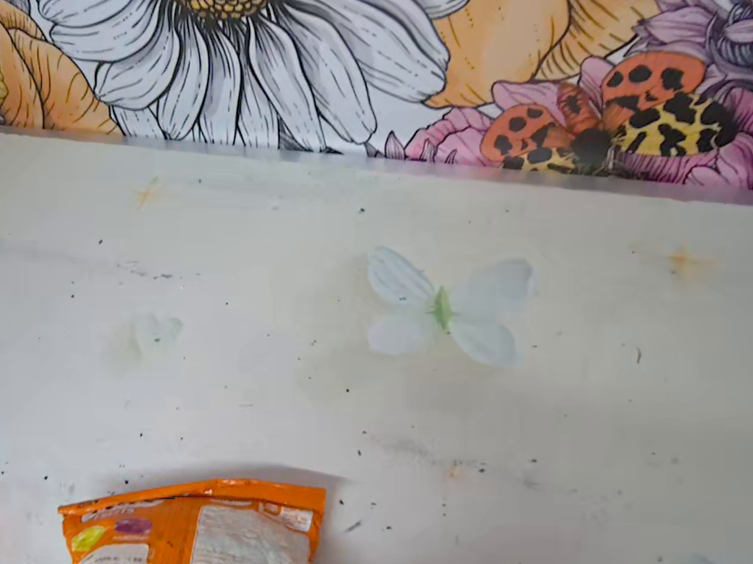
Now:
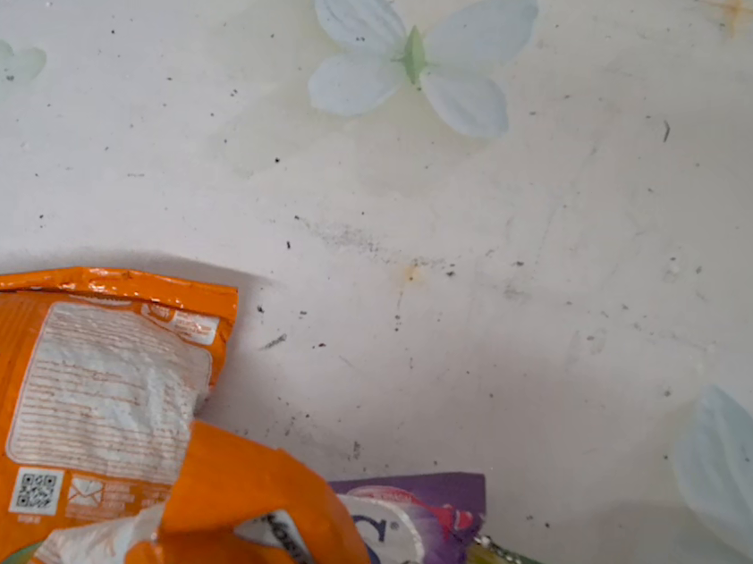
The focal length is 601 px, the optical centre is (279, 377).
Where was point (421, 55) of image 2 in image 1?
[448, 308]
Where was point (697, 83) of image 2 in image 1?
[658, 316]
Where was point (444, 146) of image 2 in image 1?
[470, 373]
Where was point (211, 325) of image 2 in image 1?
[307, 517]
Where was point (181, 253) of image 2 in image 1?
[282, 461]
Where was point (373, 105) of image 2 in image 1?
[415, 346]
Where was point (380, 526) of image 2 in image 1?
out of view
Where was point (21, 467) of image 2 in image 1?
out of view
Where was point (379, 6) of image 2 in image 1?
[415, 273]
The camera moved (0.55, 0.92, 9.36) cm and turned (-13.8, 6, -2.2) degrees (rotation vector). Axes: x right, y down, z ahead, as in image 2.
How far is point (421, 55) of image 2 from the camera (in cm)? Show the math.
In image 1: (448, 308)
Lens distortion: small, but non-square pixels can throw off triangulation
Estimated depth ≈ 27.1 cm
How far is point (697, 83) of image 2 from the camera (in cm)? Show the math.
In image 1: (658, 316)
Lens distortion: small, but non-square pixels can throw off triangulation
Estimated depth ≈ 26.0 cm
